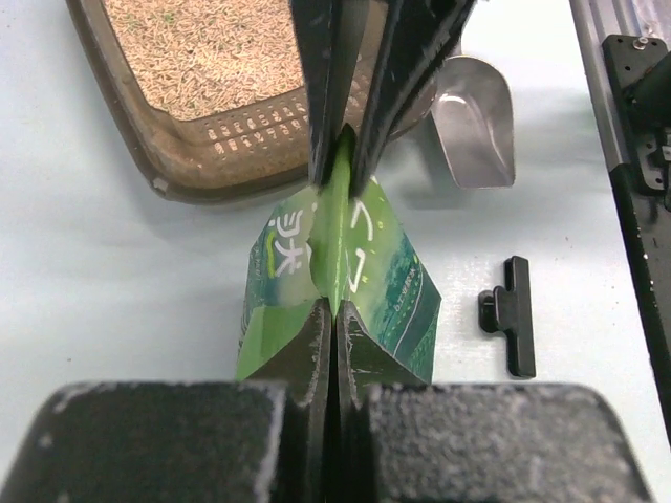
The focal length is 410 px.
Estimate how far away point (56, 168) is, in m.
0.362
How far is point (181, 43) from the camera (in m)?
0.407
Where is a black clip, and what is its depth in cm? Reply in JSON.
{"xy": [504, 306], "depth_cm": 33.3}
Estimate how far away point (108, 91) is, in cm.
31.5
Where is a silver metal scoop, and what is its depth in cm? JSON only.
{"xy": [472, 110], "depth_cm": 40.9}
